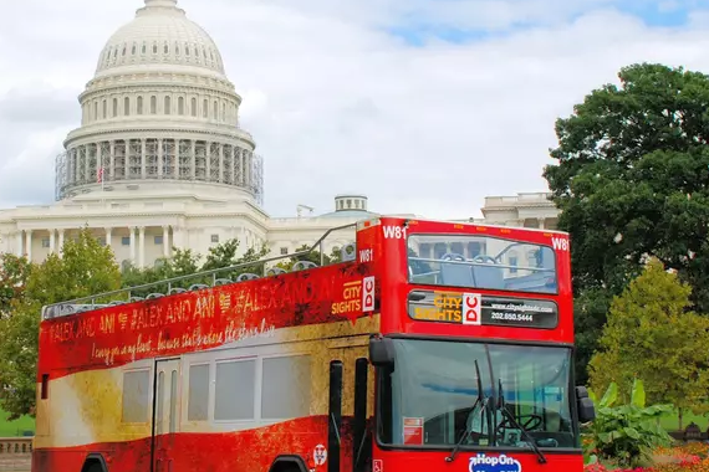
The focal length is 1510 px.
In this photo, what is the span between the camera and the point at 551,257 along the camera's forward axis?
18258 mm

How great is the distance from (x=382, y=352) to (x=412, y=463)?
4.26 feet

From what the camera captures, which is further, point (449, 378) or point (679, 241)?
point (679, 241)

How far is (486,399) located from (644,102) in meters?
43.8

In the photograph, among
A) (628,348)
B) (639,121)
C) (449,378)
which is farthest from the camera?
(639,121)

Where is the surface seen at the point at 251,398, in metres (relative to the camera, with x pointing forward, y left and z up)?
(19.30, 1.31, -2.07)

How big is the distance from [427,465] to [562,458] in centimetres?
181

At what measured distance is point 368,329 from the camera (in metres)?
17.1

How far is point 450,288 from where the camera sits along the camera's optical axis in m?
17.3

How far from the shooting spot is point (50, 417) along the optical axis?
25411 mm

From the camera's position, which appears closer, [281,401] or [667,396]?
[281,401]

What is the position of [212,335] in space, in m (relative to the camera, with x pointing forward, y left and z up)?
(20.36, 1.92, -1.35)

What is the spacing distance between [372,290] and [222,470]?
4.12m

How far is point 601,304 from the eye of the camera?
55.5m

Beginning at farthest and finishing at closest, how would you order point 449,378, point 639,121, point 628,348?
1. point 639,121
2. point 628,348
3. point 449,378

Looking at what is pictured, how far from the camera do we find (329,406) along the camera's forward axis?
58.1 feet

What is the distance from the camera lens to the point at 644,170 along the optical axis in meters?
58.0

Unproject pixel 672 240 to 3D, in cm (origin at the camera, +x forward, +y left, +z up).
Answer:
(5602, -1156, -15)

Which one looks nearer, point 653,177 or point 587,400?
point 587,400

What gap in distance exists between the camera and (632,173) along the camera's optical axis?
58.4 m

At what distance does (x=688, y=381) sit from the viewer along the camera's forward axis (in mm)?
50855

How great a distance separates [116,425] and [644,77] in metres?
40.7

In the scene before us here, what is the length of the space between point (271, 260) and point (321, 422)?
2489 millimetres
